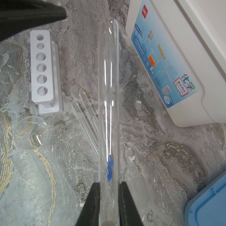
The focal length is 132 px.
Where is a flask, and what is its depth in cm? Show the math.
Pixel: (32, 132)
Endpoints: (24, 118), (38, 148)
Apparent size = √((38 − 24)² + (148 − 118)²) = 33 px
Physical size ≈ 6.3 cm
Depth = focal length × physical size ÷ apparent size = 132 × 6.3 ÷ 33 = 25.2 cm
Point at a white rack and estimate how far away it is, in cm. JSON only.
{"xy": [41, 65], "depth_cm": 24.8}
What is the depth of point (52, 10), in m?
0.10
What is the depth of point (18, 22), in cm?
9.0
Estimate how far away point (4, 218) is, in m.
0.22
